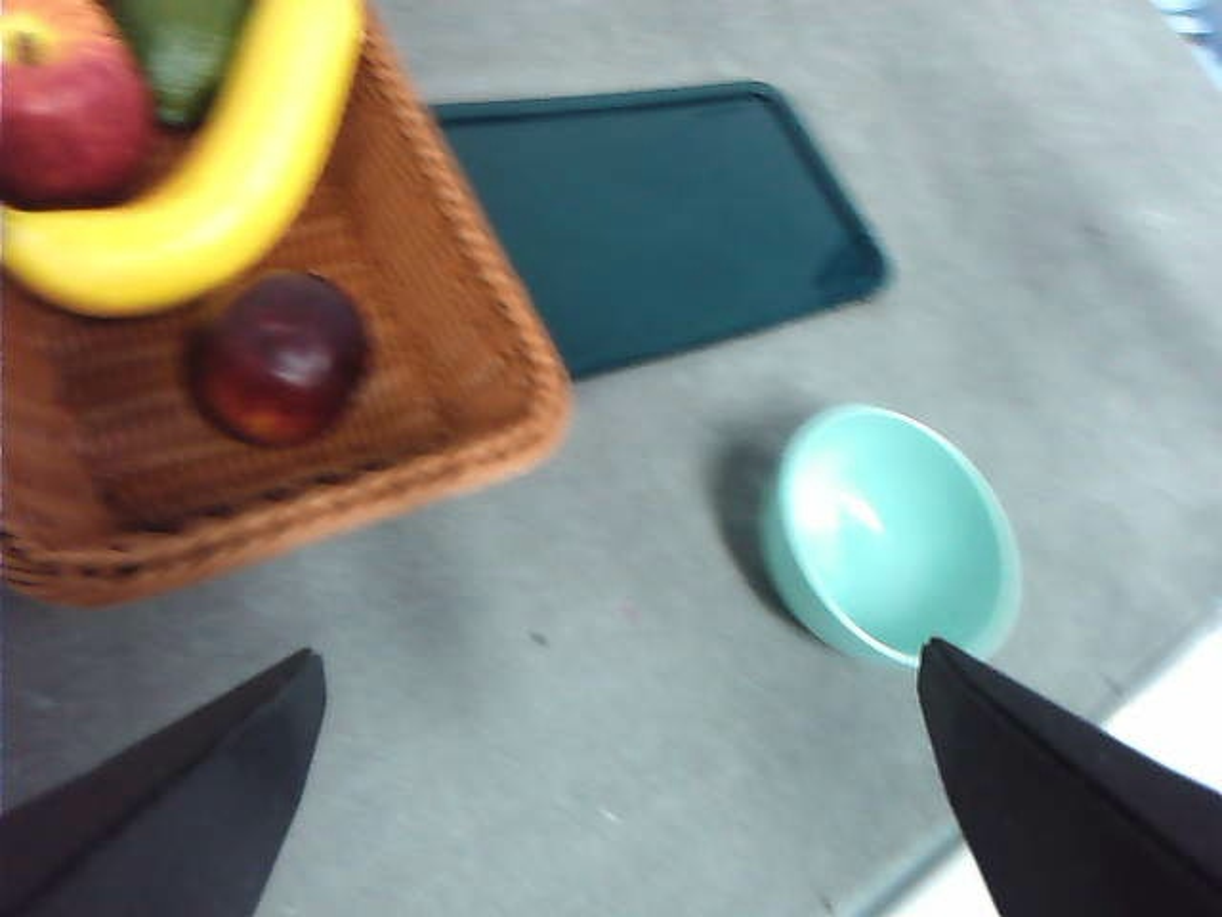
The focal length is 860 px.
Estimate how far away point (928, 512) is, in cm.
43.1
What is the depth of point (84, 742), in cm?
28.4
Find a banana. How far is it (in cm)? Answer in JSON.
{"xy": [193, 182], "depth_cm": 32.6}
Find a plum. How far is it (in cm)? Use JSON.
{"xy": [279, 356], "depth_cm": 29.4}
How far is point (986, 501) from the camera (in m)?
0.415
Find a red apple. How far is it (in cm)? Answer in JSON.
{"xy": [67, 115], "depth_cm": 29.7}
